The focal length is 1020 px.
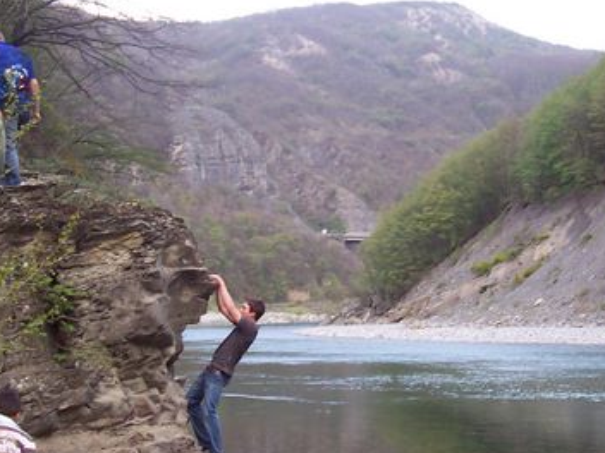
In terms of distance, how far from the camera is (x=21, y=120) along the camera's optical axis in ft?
49.9

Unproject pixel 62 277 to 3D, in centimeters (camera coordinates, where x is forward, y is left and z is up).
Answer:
(1182, 277, -59)

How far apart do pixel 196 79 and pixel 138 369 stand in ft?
46.2

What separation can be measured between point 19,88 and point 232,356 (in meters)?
4.00

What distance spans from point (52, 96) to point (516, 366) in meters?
27.3

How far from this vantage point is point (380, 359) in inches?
2074

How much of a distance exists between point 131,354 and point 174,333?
76 centimetres

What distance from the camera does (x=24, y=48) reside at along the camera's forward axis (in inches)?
817

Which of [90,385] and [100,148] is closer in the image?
[90,385]

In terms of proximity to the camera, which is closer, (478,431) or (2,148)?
(2,148)

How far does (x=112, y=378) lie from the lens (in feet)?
39.3

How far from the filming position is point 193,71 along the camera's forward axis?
2986 cm

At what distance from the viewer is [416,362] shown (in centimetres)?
4842

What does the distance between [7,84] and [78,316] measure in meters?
2.78

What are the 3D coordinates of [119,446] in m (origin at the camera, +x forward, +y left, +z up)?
(11.73, 2.11, -2.54)

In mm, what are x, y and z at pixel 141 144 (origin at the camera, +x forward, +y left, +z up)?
(24025, 3776, 1916)

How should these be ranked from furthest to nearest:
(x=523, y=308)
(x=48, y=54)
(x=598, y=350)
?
(x=523, y=308), (x=598, y=350), (x=48, y=54)

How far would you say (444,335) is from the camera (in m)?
77.8

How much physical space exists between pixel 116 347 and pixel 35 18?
1025 cm

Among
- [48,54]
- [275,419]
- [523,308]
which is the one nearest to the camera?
[48,54]

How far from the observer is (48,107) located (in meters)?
17.9

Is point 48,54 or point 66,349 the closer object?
point 66,349

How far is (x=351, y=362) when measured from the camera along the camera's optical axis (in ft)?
164
